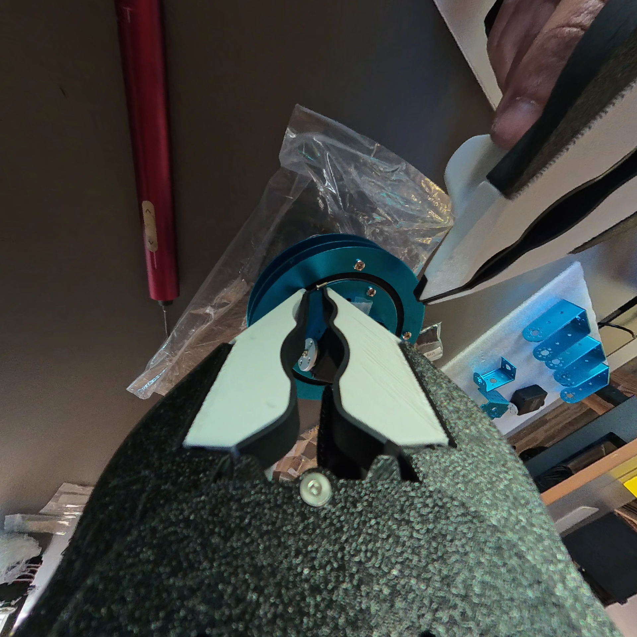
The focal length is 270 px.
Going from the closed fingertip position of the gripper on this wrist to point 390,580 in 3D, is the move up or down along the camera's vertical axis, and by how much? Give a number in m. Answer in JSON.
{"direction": "down", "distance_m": 0.055}

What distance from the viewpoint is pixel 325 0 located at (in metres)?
0.147

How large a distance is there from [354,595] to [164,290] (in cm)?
20.0

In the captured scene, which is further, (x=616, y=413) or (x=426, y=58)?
(x=616, y=413)

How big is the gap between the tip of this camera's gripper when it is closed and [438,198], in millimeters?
150

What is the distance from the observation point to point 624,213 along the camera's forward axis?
10.9 cm

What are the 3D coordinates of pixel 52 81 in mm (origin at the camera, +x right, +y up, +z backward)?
(-137, 122, -138)

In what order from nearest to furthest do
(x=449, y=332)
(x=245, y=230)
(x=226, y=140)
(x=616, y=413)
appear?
1. (x=226, y=140)
2. (x=245, y=230)
3. (x=449, y=332)
4. (x=616, y=413)

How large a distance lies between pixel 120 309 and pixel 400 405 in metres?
0.222

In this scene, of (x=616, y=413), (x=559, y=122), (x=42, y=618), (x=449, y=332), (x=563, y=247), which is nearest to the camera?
(x=42, y=618)

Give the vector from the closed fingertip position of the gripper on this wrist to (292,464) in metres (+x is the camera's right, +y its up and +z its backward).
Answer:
(-0.036, -0.221, -0.223)

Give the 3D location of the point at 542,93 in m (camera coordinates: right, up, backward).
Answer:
(0.078, 0.078, -0.093)

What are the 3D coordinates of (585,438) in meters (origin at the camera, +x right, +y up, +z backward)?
(0.912, -0.409, -0.913)

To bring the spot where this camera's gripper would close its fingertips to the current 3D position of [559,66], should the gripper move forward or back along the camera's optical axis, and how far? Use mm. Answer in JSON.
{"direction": "back", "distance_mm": 63}

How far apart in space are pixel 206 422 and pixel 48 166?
0.627ft

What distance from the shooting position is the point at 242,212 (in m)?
0.191

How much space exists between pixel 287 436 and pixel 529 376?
468 millimetres

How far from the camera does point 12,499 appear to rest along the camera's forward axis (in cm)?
28.1

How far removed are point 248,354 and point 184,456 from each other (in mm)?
35

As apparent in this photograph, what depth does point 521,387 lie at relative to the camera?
1.365 ft

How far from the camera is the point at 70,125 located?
148mm

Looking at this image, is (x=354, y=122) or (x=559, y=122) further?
(x=354, y=122)

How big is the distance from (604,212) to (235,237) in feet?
0.653

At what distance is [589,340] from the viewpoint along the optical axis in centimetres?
36.2

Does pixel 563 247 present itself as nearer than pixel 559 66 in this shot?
No

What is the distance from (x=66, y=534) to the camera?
0.333 metres

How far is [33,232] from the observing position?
0.168 m
